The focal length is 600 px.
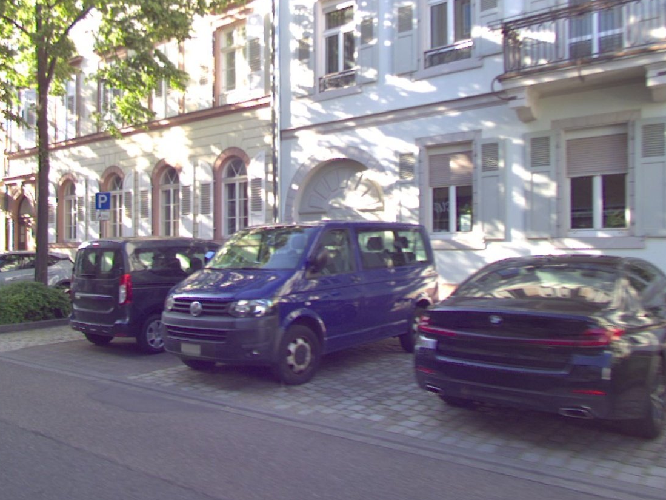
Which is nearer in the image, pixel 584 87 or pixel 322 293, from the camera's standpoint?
pixel 322 293

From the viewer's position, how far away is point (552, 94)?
37.7ft

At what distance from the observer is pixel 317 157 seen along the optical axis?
14308 millimetres

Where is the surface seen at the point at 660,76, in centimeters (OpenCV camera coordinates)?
(497, -260, 997)

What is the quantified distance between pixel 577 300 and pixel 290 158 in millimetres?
10559

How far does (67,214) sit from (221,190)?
796 cm

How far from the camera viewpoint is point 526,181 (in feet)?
38.6

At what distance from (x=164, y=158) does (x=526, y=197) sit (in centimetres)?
1036

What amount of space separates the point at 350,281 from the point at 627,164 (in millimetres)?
6092

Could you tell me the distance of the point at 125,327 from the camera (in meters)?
8.54

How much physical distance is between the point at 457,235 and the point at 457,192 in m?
2.01

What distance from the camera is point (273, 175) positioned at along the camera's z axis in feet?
49.0

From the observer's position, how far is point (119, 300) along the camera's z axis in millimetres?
8732

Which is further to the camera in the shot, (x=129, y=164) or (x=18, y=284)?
(x=129, y=164)

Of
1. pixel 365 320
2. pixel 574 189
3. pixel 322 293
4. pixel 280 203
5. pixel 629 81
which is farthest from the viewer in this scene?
pixel 280 203

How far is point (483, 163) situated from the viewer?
1215 cm

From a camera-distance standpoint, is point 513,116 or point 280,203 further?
point 280,203

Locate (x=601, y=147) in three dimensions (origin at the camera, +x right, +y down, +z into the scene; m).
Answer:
(4.64, -1.76, 11.27)

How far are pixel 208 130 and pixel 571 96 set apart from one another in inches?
363

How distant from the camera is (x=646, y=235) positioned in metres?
10.7

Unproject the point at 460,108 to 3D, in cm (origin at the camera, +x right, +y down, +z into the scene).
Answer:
(247, -273, 1238)

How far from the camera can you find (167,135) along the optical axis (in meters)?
17.3

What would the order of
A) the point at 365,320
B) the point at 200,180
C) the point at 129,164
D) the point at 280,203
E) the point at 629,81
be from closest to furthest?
the point at 365,320 < the point at 629,81 < the point at 280,203 < the point at 200,180 < the point at 129,164
